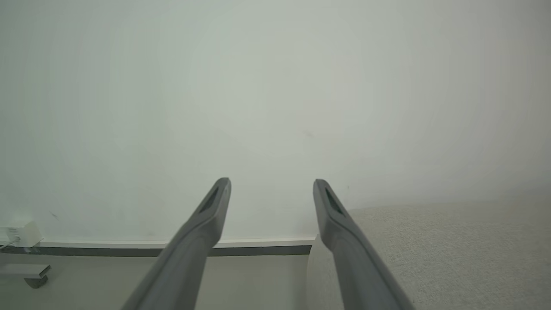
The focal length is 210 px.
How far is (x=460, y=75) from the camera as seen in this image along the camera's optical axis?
0.52 meters

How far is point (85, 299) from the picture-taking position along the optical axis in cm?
61.1

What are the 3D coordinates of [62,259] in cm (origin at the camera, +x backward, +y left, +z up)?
(-74.6, 79.2, -32.8)

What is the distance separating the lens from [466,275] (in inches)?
9.47

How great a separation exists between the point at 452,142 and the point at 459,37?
269 mm

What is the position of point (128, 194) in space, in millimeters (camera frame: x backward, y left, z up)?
(-669, 472, -73)

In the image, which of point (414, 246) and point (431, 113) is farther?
point (431, 113)

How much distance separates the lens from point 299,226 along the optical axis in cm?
71.4

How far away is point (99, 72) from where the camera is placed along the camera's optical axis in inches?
20.87

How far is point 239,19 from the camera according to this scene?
1.591 feet

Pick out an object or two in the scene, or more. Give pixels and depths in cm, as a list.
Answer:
- wall (272, 184): 65.1 cm

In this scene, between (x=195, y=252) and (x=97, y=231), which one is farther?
(x=97, y=231)

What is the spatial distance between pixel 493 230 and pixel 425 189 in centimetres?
39.0

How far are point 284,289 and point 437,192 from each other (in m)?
0.57

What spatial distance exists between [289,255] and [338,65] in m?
0.62

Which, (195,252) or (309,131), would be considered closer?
(195,252)

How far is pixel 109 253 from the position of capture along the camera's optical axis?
0.76 m

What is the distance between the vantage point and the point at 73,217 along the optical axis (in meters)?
0.71
